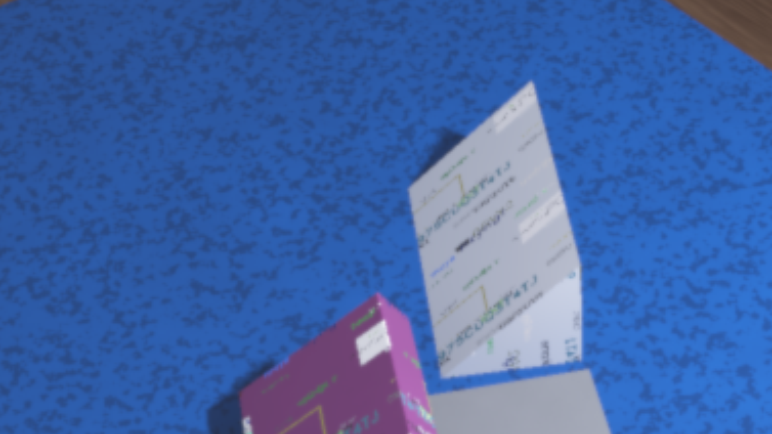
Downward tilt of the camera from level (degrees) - 39 deg
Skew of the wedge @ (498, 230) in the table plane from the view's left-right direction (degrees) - 84 deg
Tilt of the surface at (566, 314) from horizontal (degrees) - 90 deg
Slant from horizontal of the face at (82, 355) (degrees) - 0 deg
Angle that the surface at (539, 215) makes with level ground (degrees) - 42 deg
